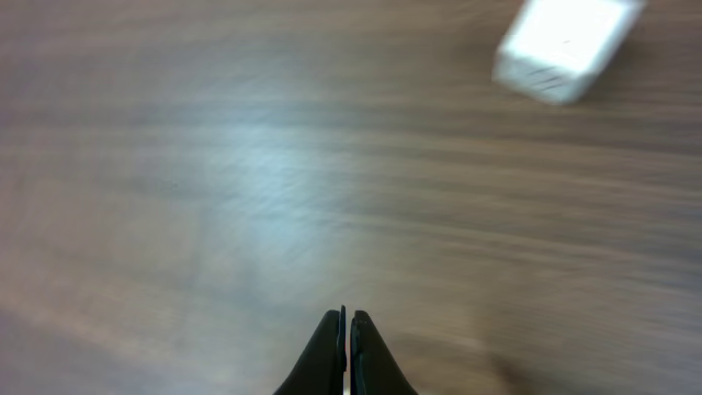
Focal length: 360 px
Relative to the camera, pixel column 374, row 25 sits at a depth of 188 millimetres.
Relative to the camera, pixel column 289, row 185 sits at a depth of 192 millimetres.
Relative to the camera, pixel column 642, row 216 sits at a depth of 143 millimetres.
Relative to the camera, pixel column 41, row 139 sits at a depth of 257 millimetres.
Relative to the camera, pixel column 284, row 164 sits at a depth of 195 millimetres.
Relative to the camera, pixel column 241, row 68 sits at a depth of 211 millimetres.
